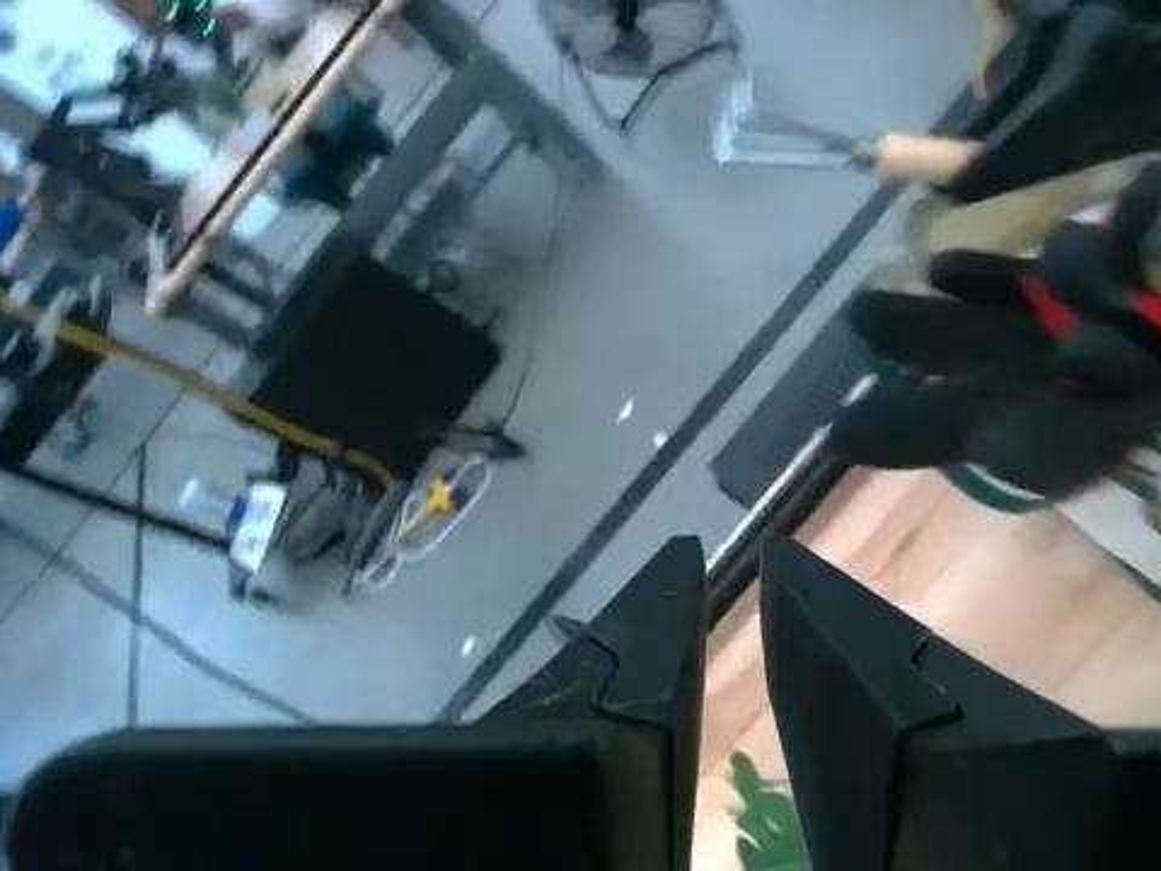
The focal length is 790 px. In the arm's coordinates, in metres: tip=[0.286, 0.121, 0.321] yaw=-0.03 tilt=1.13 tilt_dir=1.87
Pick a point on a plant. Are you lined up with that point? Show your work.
Plant: pixel (758, 789)
Spot straight below the gripper: below the image
Offset right in the image ≈ -0.159 m
Offset up in the image ≈ 0.063 m
Image right, in the arm's axes = (cos(yaw), sin(yaw)) = (cos(-0.03), sin(-0.03)) = (1.000, -0.030)
Image up, in the arm's axes = (-sin(yaw), cos(yaw)) = (0.030, 1.000)
Move = offset right × image right + offset up × image up = -0.159 × (1.000, -0.030) + 0.063 × (0.030, 1.000) = (-0.157, 0.068) m
Target = tip + move = (0.286, 0.121) + (-0.157, 0.068) = (0.129, 0.189) m
Distance to move = √((-0.157)² + 0.068²) = 0.171 m
Lined up (within 0.02 m)? 0.171 ≥ 0.02, so no
